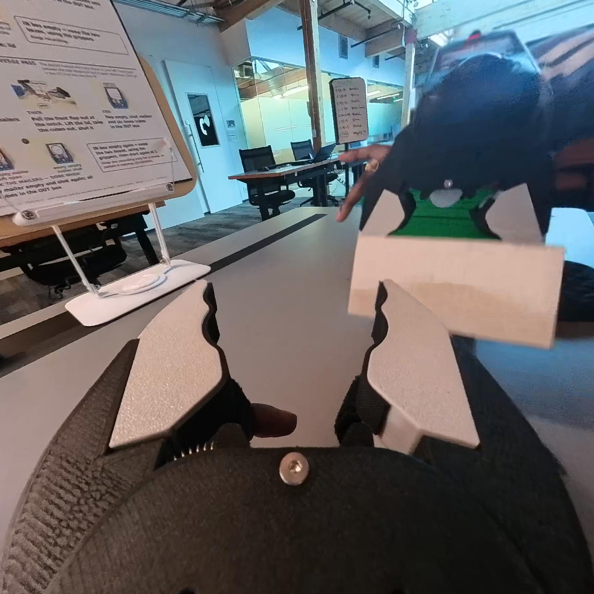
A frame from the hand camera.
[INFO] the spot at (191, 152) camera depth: 180 inches.
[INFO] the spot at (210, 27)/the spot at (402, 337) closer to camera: The spot at (402, 337).
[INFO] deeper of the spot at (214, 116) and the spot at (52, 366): The spot at (214, 116).
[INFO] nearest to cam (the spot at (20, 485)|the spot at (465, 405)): The spot at (465, 405).
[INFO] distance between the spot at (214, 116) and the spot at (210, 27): 52 inches.
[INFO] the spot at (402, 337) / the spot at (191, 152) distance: 219 inches.
